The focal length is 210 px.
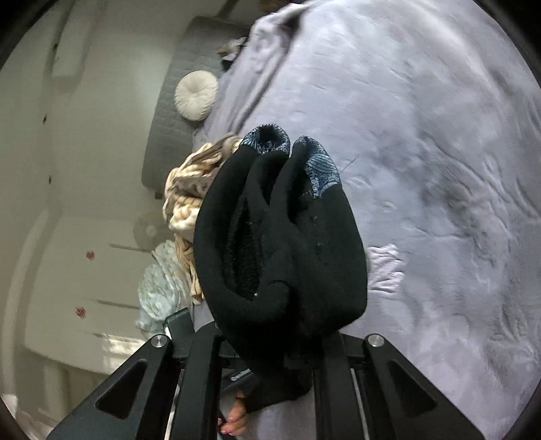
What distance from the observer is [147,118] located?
1431 mm

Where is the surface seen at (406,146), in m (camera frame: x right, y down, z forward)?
(0.124, -0.075, 0.145)

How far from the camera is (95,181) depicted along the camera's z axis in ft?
5.508

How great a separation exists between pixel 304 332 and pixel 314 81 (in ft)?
1.163

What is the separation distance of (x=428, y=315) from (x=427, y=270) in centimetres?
3.7

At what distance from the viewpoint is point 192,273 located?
27.87 inches

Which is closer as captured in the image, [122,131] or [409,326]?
[409,326]

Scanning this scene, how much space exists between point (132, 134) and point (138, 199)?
73.7 cm

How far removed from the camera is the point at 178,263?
35.13 inches

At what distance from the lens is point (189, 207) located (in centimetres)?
42.2

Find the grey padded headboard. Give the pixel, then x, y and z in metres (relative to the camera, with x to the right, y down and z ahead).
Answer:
(169, 129), at (-0.795, -0.823, 1.426)

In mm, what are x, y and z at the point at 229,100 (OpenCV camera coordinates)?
(-164, -562, 767)

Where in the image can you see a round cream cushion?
[196, 95]

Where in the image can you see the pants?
(281, 237)

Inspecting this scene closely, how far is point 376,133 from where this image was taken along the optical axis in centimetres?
17.3

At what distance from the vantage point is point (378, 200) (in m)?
0.176

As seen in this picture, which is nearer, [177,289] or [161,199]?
[177,289]

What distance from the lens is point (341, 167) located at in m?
0.213

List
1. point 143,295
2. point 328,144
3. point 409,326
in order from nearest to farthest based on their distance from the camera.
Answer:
point 409,326 < point 328,144 < point 143,295

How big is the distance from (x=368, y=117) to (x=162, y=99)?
1.658 meters
